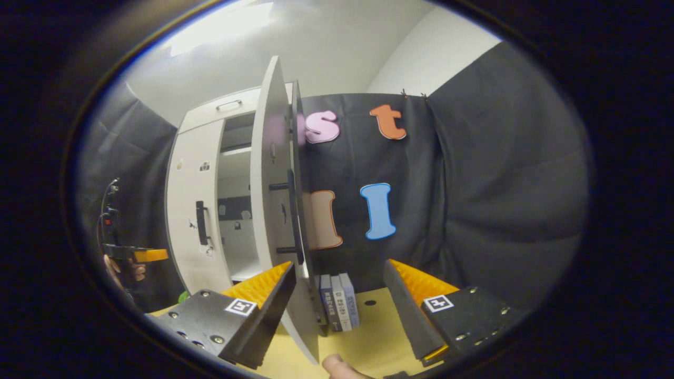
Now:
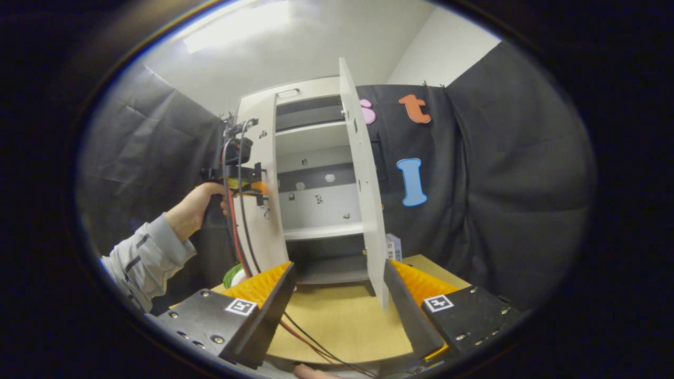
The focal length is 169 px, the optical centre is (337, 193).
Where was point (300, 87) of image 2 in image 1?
[242, 99]
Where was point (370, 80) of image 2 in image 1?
[343, 90]
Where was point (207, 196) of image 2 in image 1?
moved
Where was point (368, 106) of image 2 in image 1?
[332, 119]
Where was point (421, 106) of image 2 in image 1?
[396, 119]
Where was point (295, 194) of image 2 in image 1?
[241, 223]
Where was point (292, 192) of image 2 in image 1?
[238, 221]
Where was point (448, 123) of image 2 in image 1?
[427, 139]
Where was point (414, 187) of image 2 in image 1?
[380, 217]
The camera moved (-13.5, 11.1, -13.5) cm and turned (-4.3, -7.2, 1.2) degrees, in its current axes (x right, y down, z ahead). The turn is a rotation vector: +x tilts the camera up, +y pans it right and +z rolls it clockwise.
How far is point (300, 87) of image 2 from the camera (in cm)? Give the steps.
Match in image 1: (242, 99)
Lens distortion: too large to triangulate
Depth ≈ 62.5 cm
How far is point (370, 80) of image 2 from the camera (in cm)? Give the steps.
Match in image 1: (343, 90)
Lens distortion: too large to triangulate
Depth ≈ 206.1 cm
